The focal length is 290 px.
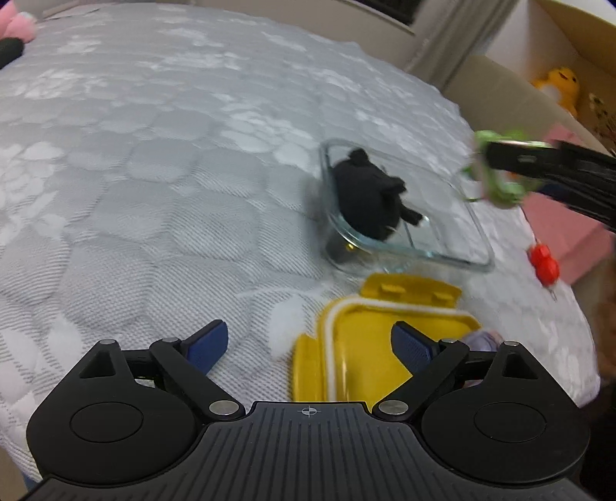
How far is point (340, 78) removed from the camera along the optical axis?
0.595 meters

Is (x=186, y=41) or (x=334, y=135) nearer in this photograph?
(x=334, y=135)

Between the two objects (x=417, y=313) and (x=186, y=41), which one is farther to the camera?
(x=186, y=41)

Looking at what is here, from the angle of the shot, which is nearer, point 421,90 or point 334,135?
point 334,135

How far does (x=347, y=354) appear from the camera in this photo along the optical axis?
0.198 meters

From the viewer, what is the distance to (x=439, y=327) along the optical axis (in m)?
0.245

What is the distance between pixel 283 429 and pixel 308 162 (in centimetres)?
30.7

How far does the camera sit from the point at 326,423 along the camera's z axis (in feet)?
0.189

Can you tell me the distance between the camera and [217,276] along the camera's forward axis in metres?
0.199

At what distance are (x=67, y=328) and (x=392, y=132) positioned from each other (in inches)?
21.59

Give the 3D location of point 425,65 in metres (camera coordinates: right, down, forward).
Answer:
(0.841, -1.352, 1.618)

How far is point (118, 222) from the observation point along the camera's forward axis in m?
0.190

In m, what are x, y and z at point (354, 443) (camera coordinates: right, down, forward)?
(0.010, 0.040, 0.051)

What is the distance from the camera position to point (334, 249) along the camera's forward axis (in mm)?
256

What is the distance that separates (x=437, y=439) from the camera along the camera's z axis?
0.160ft

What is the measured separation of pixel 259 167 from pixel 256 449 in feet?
0.901

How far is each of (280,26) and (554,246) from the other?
117.0cm

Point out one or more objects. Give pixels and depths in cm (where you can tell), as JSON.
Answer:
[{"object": "clear glass container", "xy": [442, 251]}, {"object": "yellow lid", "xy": [365, 347], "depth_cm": 20.7}, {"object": "grey quilted mattress", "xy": [154, 174], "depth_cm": 23.2}]
